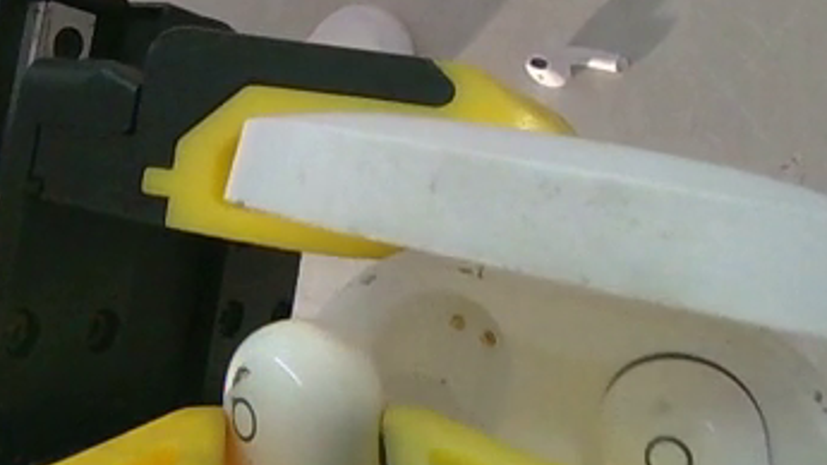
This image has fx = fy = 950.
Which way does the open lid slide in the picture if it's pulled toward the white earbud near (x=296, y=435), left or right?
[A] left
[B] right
[A]
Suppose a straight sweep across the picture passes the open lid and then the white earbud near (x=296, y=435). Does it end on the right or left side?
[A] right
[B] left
[B]
